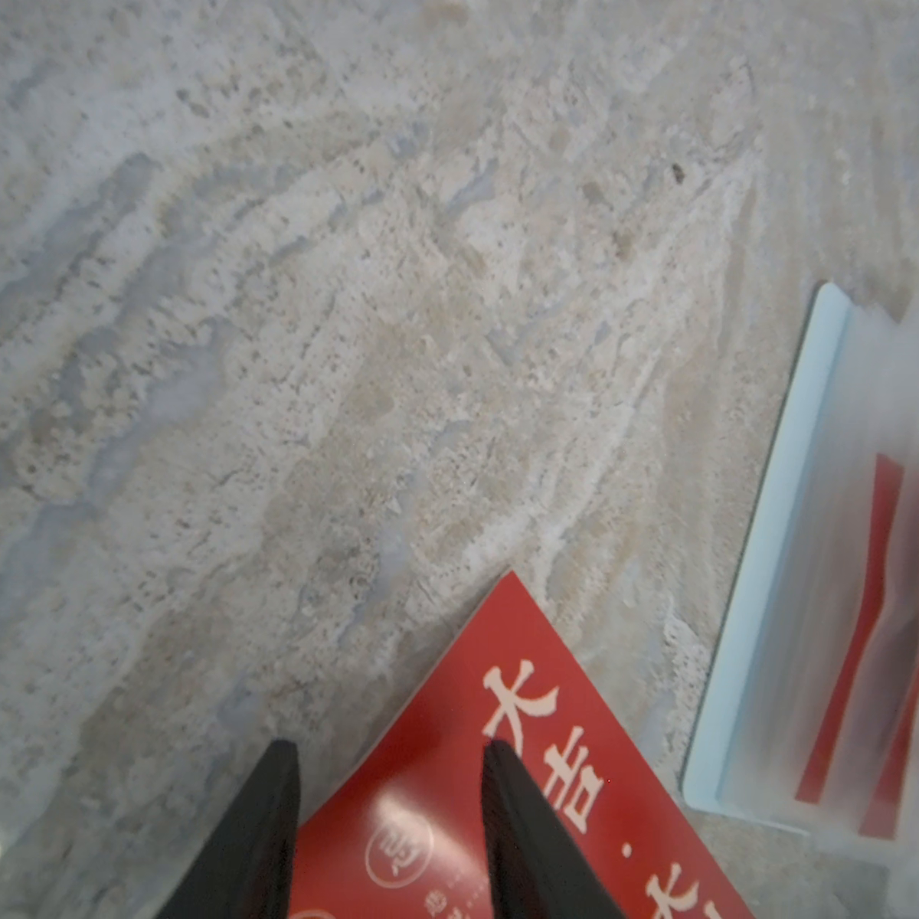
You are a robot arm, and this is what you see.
Prompt: Under 5 cm from my fingertips to the red card @ (x=389, y=847)?
(A) No
(B) Yes
Response: (B) Yes

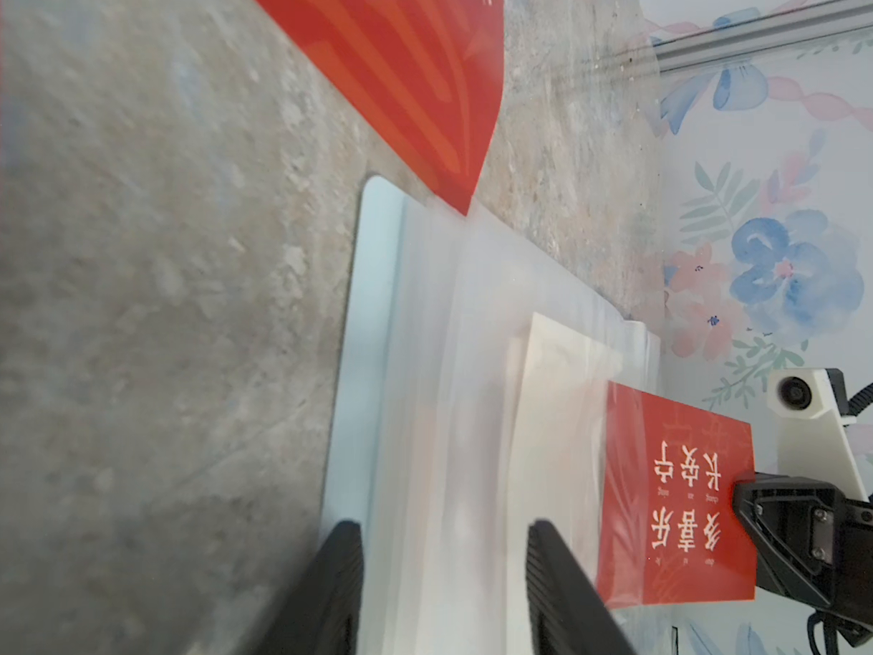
Prompt: Under 10 cm from my fingertips to the red card @ (x=677, y=552)?
(A) No
(B) Yes
Response: (A) No

